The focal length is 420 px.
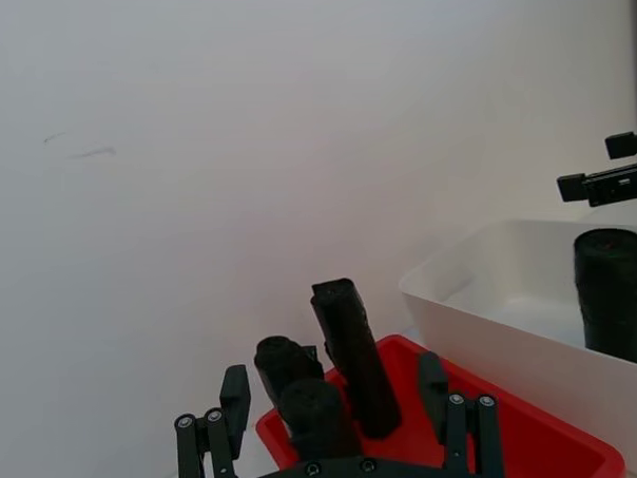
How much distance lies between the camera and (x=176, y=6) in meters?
0.393

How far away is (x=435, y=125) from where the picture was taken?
55.4cm

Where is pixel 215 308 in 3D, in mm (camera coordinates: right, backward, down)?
(-112, -452, 76)

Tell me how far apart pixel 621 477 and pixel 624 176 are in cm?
18.9

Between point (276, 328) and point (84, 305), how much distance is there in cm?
20.3

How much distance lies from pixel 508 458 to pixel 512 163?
1.419ft

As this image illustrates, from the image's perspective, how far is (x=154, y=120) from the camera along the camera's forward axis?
1.311 feet

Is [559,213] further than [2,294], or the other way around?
[559,213]

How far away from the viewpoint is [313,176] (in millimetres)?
486

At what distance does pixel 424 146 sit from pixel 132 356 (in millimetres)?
429

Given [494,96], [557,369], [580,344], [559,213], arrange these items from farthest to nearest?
[559,213] → [494,96] → [580,344] → [557,369]

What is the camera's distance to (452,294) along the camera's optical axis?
0.509m

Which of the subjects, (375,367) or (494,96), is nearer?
(375,367)

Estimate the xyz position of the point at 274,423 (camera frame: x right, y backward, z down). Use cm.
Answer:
(-4.2, -39.4, 17.5)

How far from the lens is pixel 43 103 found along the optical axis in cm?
35.8

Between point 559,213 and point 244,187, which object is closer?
point 244,187

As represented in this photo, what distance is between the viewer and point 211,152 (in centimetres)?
42.9

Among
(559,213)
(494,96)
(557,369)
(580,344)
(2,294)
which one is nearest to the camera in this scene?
(557,369)

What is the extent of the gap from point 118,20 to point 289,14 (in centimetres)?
17.2

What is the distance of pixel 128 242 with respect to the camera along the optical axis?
40.3 centimetres

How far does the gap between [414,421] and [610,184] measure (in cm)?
28.1

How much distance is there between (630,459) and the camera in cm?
31.1

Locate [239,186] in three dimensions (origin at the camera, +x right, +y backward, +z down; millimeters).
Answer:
(-85, -447, -57)
